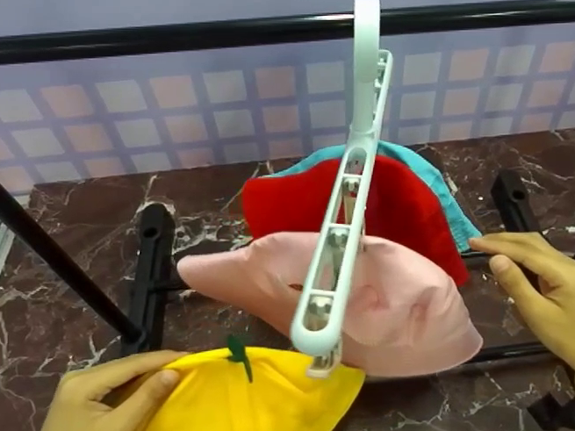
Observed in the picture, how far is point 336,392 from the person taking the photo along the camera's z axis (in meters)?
0.450

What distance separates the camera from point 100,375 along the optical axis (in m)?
0.351

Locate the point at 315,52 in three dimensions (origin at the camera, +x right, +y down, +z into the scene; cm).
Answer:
(4.6, -24.7, 71.6)

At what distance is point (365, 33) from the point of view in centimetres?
28.3

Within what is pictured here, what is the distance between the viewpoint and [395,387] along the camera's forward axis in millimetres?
554

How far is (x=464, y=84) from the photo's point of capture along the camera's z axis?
2.475 feet

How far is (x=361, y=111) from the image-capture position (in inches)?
13.01

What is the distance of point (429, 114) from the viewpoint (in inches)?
31.31

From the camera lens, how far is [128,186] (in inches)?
32.96

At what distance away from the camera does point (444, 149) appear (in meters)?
0.823

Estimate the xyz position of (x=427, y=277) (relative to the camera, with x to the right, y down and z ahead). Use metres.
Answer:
(0.115, 0.051, 0.364)

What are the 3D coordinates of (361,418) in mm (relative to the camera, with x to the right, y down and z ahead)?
(89, 244, 535)
